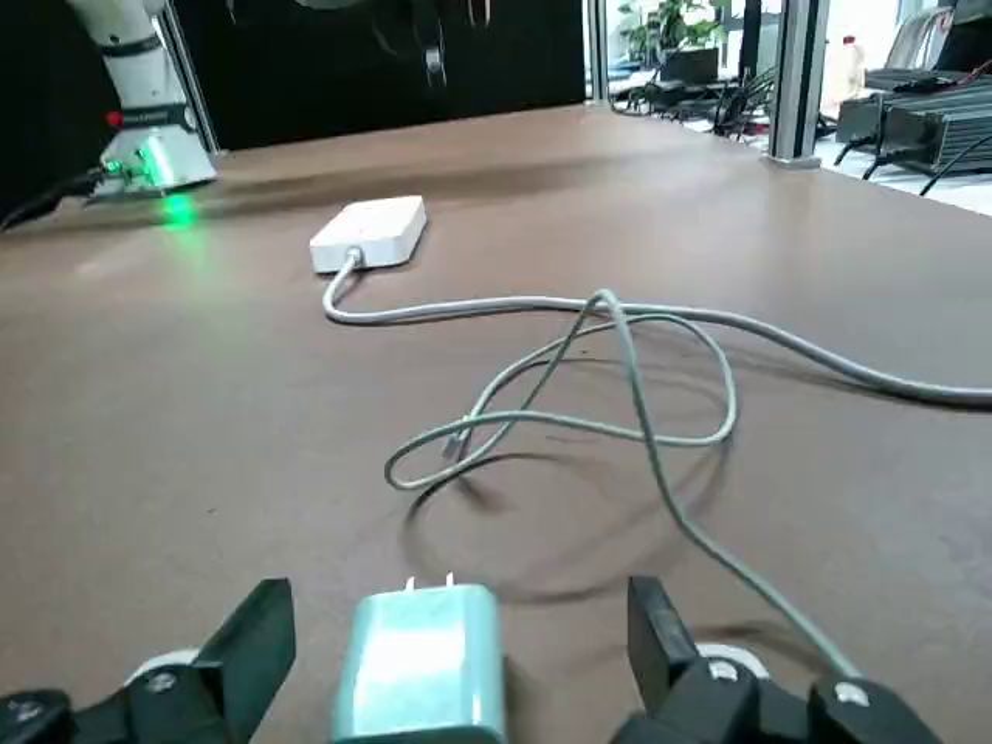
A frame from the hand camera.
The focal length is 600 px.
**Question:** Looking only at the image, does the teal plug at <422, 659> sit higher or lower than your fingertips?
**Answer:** lower

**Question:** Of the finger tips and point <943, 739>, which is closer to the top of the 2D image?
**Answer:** the finger tips

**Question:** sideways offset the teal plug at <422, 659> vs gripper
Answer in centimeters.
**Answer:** left: 1.1 cm

